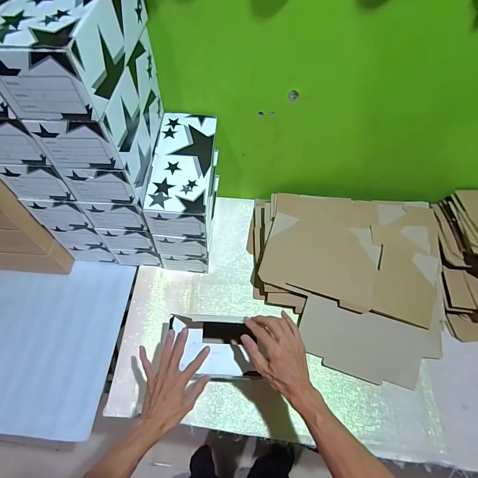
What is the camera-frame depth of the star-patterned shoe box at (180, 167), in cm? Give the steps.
Edges: (186, 113), (175, 236)
True span across the view ≈ 27.0 cm
Span in the image = √((186 - 175)² + (236 - 113)²) = 123 px
Focal length ≈ 300 px
Depth = focal length × true span / span in the image = 300 × 27.0 / 123 = 65.9 cm
